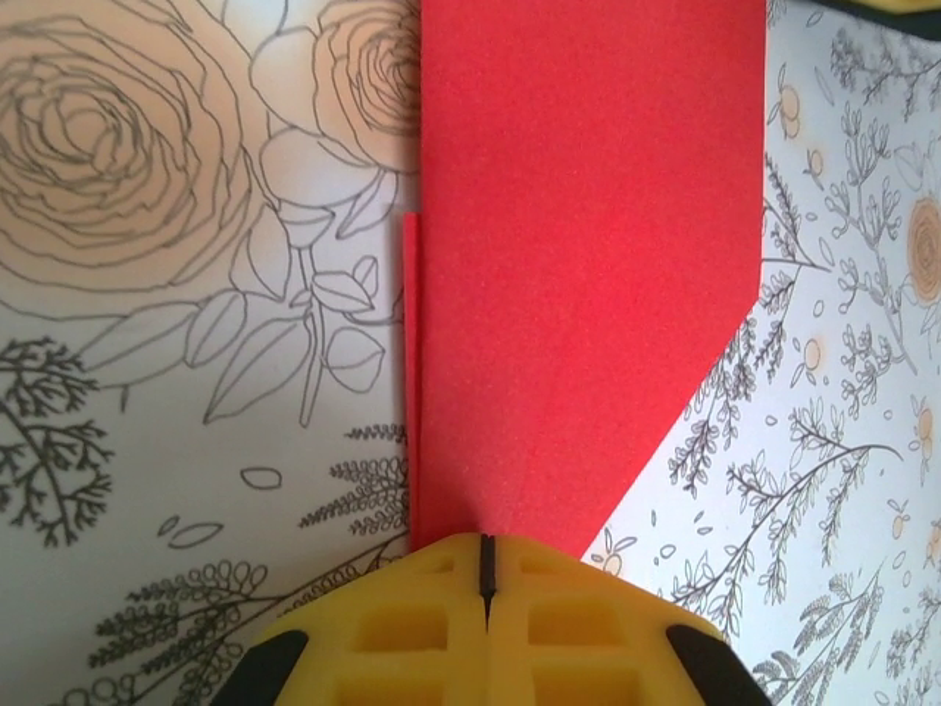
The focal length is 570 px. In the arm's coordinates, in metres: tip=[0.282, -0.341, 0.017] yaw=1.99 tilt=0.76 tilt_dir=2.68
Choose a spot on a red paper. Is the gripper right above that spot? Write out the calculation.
Red paper: at (585, 264)
Where the gripper would land: (473, 557)
Error right in the picture ≈ 0.026 m
Error up in the picture ≈ 0.052 m
Picture right, in the arm's axes = (cos(yaw), sin(yaw)) = (cos(1.99), sin(1.99)) = (-0.407, 0.913)
Picture up, in the arm's axes = (-sin(yaw), cos(yaw)) = (-0.913, -0.407)
Move = error right * picture right + error up * picture up = 0.026 * (-0.407, 0.913) + 0.052 * (-0.913, -0.407) = (-0.058, 0.003) m
New position = tip + move = (0.282, -0.341) + (-0.058, 0.003) = (0.224, -0.338) m
Length of the move = sqrt((-0.058)^2 + 0.003^2) = 0.058 m
Lined up (within 0.02 m)? 0.058 >= 0.02, so no
